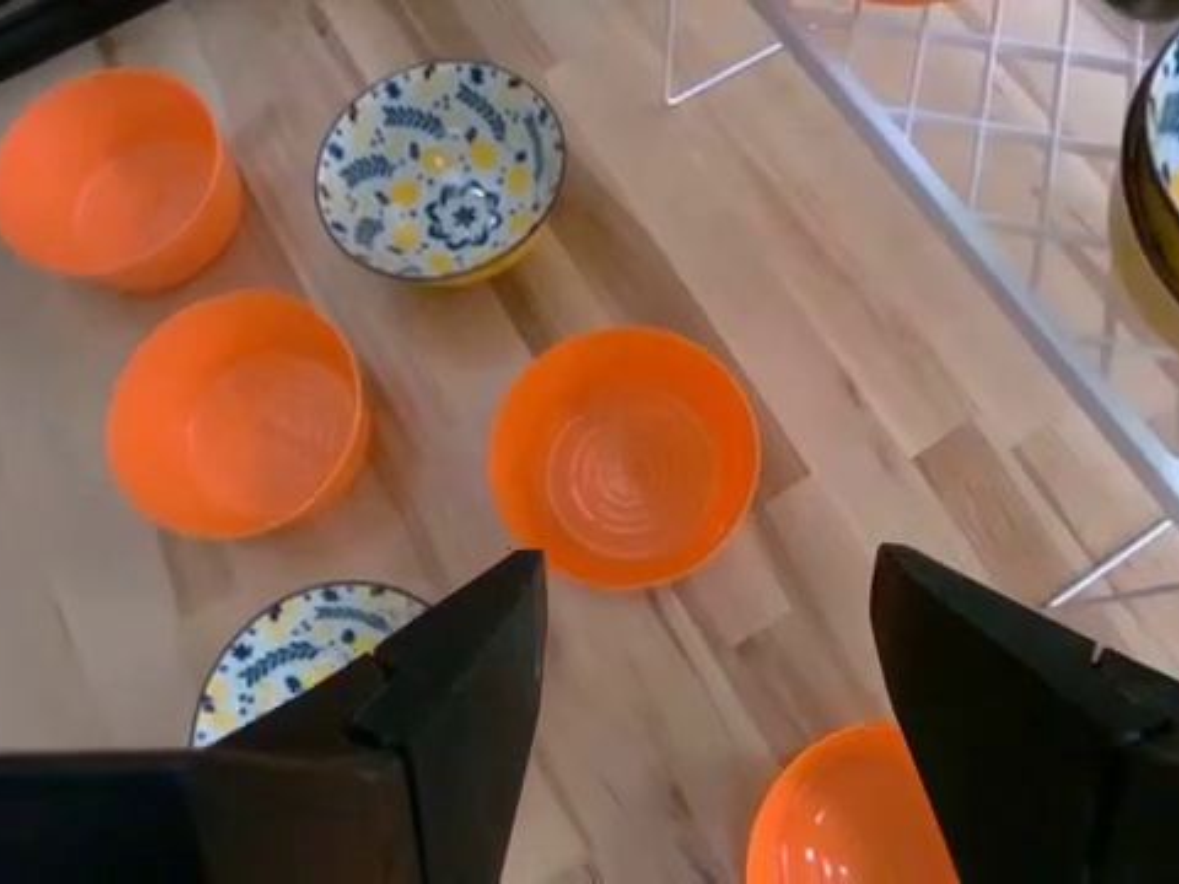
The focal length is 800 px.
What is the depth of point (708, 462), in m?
0.39
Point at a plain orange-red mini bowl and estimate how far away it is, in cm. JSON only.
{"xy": [843, 823], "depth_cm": 35.0}
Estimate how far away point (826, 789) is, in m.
0.35
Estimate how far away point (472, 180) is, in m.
0.43
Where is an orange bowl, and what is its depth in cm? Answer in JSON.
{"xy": [625, 438], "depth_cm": 39.9}
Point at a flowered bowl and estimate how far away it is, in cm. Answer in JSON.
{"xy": [325, 624], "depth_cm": 35.4}
